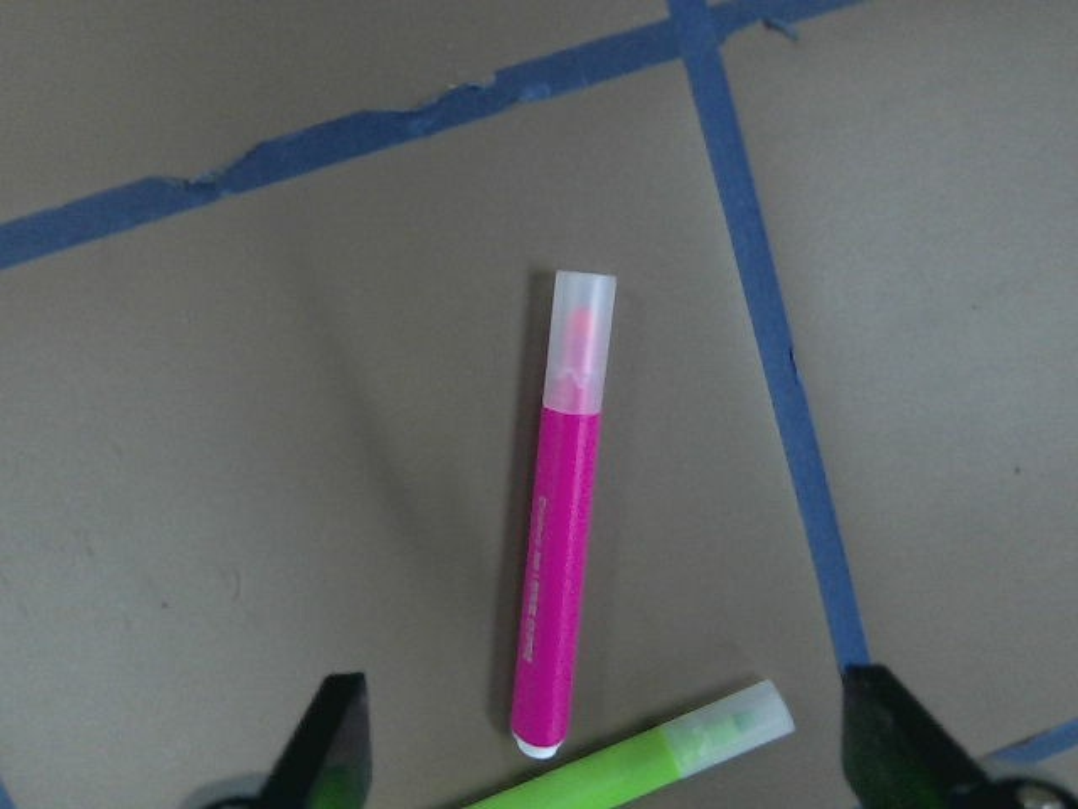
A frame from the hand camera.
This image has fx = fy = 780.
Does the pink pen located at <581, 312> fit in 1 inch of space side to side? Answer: yes
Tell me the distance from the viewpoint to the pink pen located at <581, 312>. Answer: approximately 19.4 centimetres
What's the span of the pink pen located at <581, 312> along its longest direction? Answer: approximately 13.1 centimetres
